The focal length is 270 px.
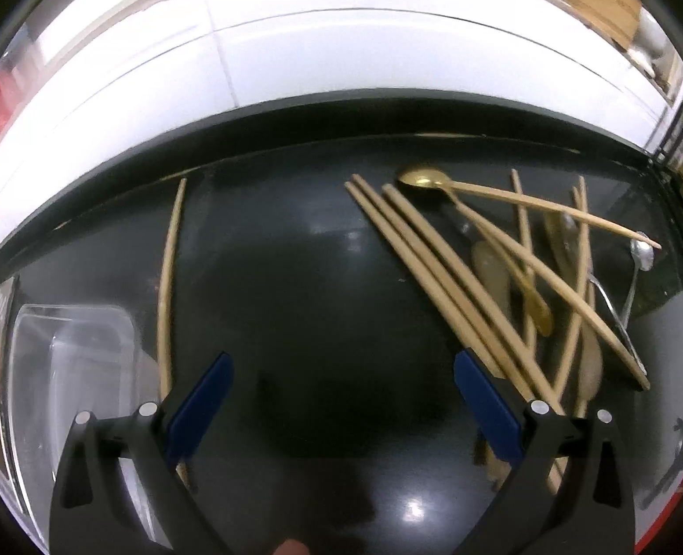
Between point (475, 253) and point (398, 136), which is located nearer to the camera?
point (475, 253)

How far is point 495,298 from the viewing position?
13.3cm

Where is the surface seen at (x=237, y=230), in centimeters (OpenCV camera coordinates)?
(-6.9, -3.1, 16.7)

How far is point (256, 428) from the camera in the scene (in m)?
0.113

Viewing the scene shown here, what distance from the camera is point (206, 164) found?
20.5 centimetres

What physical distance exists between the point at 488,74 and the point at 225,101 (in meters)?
0.217

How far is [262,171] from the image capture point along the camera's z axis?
0.628ft

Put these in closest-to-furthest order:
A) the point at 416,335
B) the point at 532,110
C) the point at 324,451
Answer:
the point at 324,451
the point at 416,335
the point at 532,110

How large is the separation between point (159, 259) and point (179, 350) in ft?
0.244

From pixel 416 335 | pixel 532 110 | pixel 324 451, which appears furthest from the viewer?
pixel 532 110

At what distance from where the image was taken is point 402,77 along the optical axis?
0.161m

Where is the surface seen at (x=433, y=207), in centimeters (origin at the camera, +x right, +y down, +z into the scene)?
(6.0, -4.5, 16.4)

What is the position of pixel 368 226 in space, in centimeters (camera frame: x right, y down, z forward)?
(1.6, -3.1, 16.0)

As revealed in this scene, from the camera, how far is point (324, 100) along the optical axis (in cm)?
17.1

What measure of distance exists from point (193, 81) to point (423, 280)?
22.4 centimetres

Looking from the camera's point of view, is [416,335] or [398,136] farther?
[398,136]

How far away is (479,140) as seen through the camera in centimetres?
19.4

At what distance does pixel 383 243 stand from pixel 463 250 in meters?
0.049

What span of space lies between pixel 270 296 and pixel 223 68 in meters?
0.176

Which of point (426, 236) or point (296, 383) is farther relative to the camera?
point (426, 236)

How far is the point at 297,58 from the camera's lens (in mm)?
145

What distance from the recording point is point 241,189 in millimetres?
185

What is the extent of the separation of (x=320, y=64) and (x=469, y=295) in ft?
0.615
